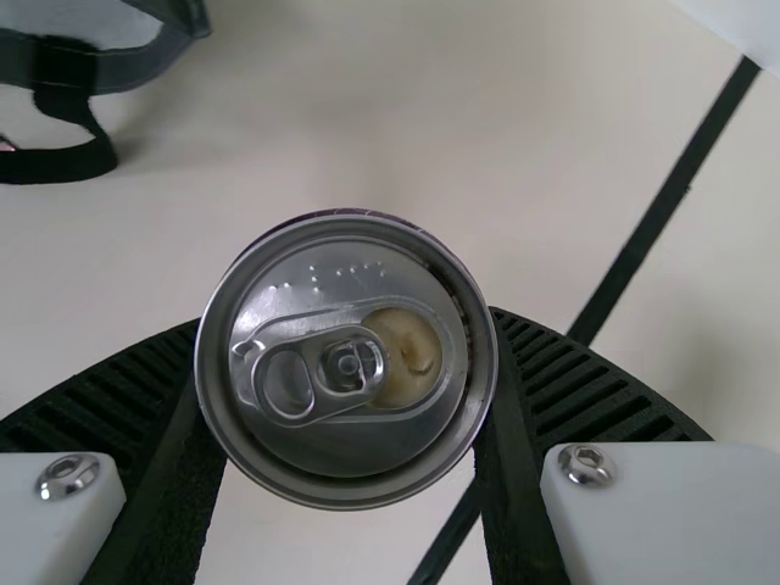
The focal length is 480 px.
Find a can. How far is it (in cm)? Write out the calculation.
Pixel: (347, 350)
Edges: (275, 493), (418, 228)
Size in the image = √((418 - 275)² + (493 - 228)²) = 301 px
Real size ≈ 5.5 cm
Depth = focal length · real size / size in the image = 480 · 5.5 / 301 = 8.8 cm
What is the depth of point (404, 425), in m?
0.088
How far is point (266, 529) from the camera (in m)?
0.317
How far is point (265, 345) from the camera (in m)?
0.087
